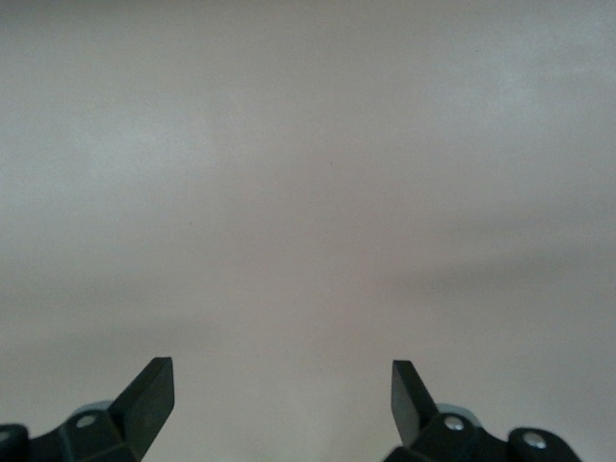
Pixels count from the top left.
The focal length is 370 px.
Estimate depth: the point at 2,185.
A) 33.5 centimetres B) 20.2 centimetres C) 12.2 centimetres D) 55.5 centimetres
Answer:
D
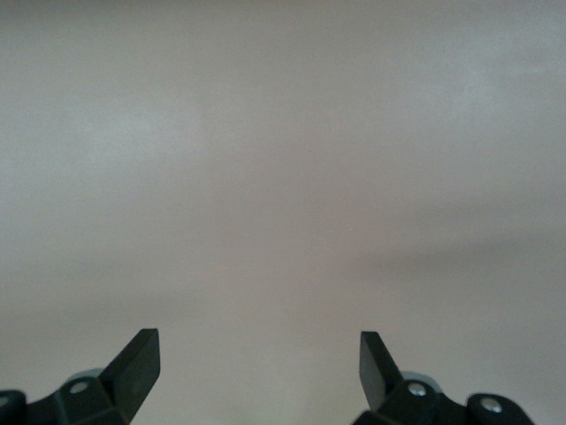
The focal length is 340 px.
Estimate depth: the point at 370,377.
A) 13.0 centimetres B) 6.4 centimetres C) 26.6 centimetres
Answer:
A
